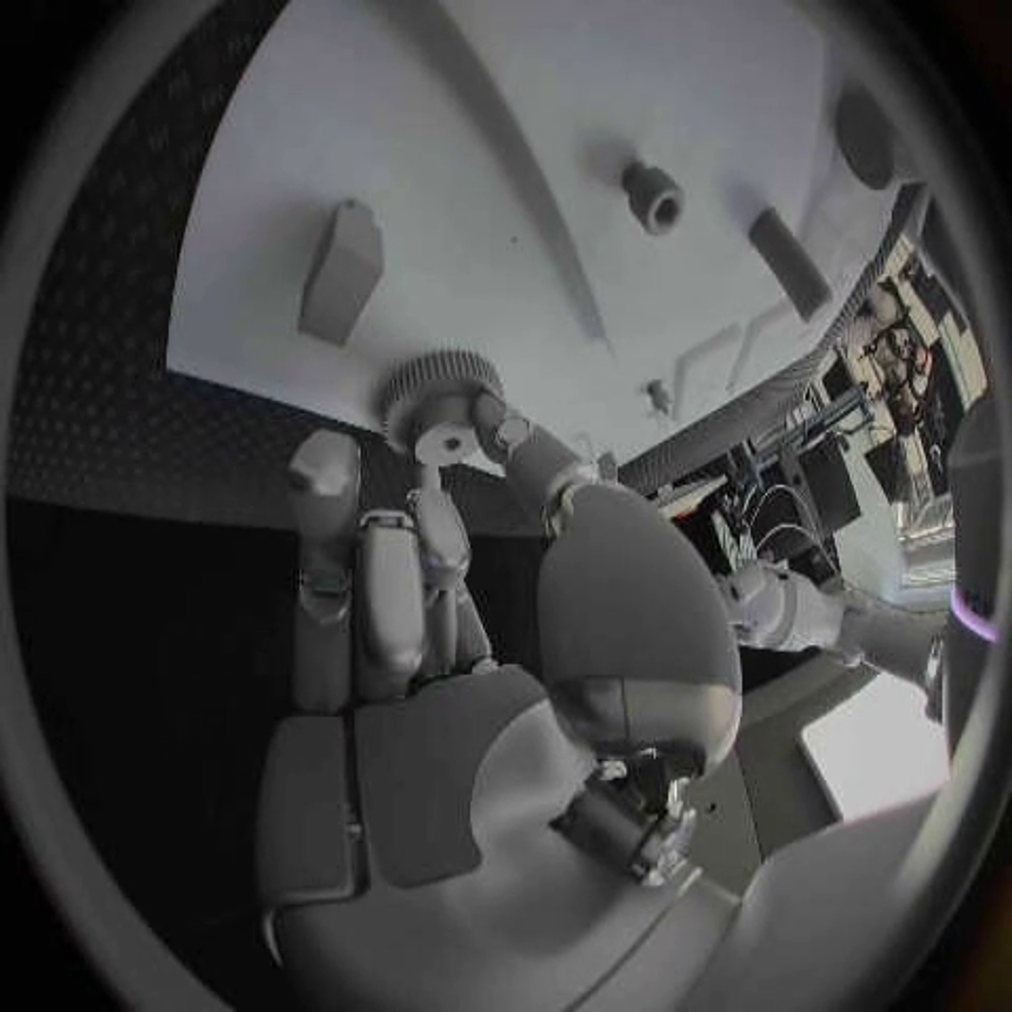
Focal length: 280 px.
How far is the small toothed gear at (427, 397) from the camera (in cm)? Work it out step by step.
True span ≈ 3.6 cm
Endpoints: (389, 380), (468, 416)
Span in pixels = √((468 - 389)² + (416 - 380)²) = 87 px
Depth = focal length · true span / span in pixels = 280 · 3.6 / 87 = 11.6 cm
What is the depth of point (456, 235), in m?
0.070
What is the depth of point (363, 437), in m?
0.144
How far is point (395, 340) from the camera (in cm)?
9.6
